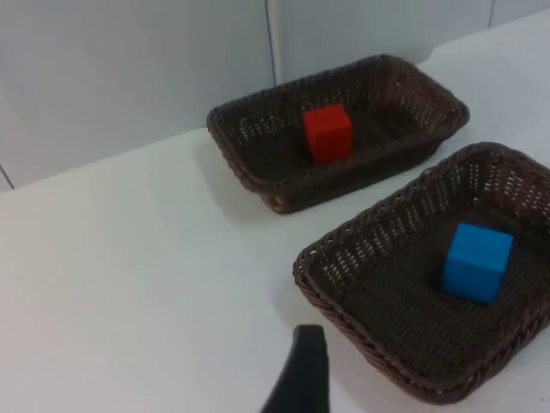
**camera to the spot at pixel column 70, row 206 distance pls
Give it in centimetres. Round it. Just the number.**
69

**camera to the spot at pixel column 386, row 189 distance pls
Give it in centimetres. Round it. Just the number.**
65

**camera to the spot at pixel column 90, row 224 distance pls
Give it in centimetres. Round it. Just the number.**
66

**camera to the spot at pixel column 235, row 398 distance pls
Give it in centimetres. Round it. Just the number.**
48

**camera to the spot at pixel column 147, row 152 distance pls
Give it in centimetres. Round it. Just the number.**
75

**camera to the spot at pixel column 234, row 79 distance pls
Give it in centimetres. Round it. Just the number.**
76

